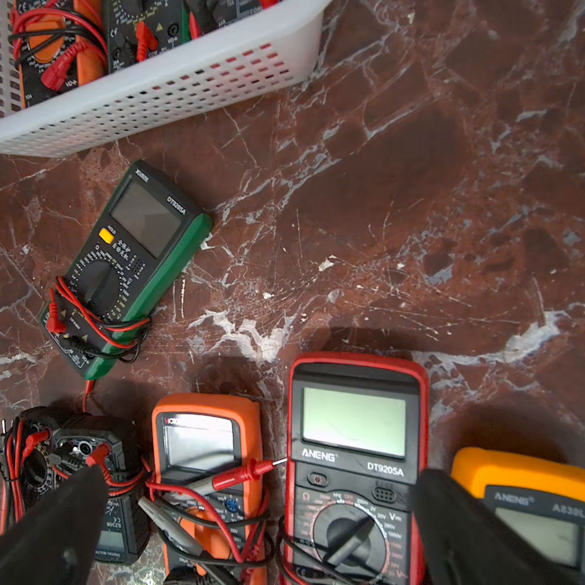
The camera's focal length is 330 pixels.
Checking alignment with the orange multimeter at (207,427): does the arm go left or right? Return JSON. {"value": "left"}
Checking alignment with the red-and-black multimeter at (357,409): does the arm go left or right? Return JSON. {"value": "right"}
Checking alignment with the green multimeter at (152,228): does the arm go left or right? Return JSON. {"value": "left"}
Give the up/down error between the gripper's forward axis and the green multimeter at (152,228), measured in the wrist camera view. Use millimetres. No need to be exact. Return JSON. Positive means up. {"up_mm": 13}
